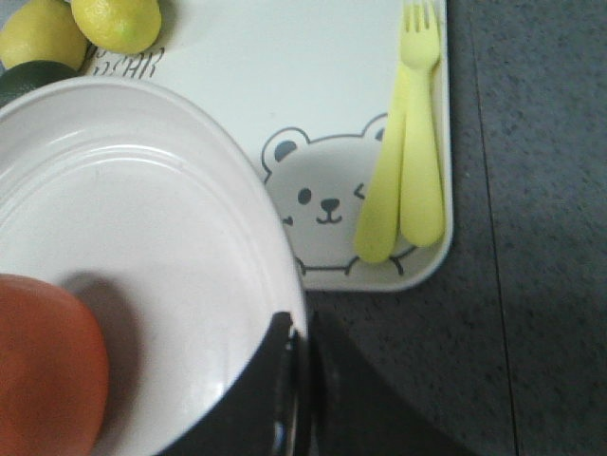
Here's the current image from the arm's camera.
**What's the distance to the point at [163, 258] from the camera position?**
Roughly 15.4 cm.

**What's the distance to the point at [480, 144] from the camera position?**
Roughly 24.5 cm.

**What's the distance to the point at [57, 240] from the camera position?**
Roughly 17.1 cm.

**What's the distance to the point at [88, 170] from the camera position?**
Roughly 17.2 cm.

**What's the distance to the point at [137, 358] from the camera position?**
Roughly 15.0 cm.

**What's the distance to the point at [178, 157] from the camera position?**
Roughly 15.5 cm.

